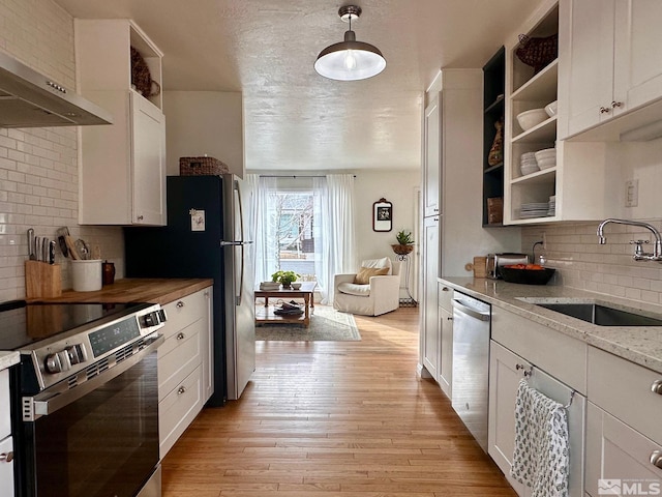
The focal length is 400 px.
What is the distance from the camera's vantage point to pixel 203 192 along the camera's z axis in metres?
2.78

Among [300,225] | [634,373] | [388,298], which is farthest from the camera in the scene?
[300,225]

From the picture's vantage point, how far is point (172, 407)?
211 cm

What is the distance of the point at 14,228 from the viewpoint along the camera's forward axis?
188cm

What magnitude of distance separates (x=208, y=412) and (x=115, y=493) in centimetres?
136

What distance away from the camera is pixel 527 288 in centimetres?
233

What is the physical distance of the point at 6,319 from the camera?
1.45 meters

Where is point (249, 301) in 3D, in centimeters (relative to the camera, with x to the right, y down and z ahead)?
(-65, 43, 326)

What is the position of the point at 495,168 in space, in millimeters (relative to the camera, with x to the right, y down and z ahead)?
(1143, -555, 2805)

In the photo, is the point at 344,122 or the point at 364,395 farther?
the point at 344,122

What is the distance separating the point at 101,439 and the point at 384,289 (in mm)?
5026

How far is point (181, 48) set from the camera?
8.54 ft

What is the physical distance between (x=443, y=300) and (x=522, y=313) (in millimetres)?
1224

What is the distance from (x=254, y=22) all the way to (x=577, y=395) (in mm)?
2350

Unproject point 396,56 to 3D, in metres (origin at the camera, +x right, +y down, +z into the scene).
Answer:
(0.45, -1.30, 2.74)

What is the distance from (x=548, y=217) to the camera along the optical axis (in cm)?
213

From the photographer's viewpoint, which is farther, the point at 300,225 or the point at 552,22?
the point at 300,225

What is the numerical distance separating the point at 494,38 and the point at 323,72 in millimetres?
1191

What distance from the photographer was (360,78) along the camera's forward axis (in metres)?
2.17

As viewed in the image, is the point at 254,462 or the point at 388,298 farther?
the point at 388,298

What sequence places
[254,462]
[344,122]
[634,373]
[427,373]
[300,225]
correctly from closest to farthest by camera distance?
1. [634,373]
2. [254,462]
3. [427,373]
4. [344,122]
5. [300,225]

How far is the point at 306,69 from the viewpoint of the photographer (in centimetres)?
294

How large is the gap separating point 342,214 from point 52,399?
627 cm
